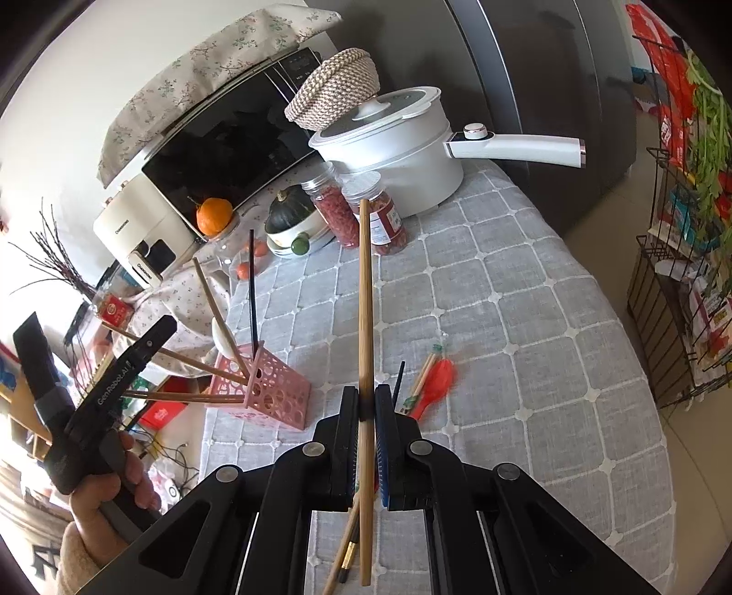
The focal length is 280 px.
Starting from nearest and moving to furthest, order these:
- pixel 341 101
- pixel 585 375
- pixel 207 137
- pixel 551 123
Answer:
1. pixel 585 375
2. pixel 341 101
3. pixel 551 123
4. pixel 207 137

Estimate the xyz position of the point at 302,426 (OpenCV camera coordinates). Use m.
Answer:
(-0.078, 0.124, 0.315)

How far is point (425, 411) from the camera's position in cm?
26.7

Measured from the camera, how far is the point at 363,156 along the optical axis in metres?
0.347

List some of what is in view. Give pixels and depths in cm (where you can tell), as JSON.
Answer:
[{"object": "red spoon", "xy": [435, 385], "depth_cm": 27.3}, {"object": "pink perforated utensil holder", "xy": [270, 394], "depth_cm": 28.1}, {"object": "wooden chopstick", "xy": [365, 293]}, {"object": "wire rack", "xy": [677, 293]}]

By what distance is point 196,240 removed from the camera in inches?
24.96

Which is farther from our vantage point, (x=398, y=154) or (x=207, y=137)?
(x=207, y=137)

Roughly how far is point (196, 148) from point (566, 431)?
740mm

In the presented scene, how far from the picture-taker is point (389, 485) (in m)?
0.070

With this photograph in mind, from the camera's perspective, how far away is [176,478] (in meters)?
0.749

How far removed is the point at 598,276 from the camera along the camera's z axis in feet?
1.719

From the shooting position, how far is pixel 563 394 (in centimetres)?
20.9

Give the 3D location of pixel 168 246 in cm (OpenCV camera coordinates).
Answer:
(-51.1, -19.5, 57.1)

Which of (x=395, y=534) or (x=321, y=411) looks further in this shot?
(x=321, y=411)

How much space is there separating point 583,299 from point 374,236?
28.8cm

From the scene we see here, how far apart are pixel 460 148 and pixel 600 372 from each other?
1.125ft

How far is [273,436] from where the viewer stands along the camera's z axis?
328mm

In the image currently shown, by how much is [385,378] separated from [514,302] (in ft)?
0.557
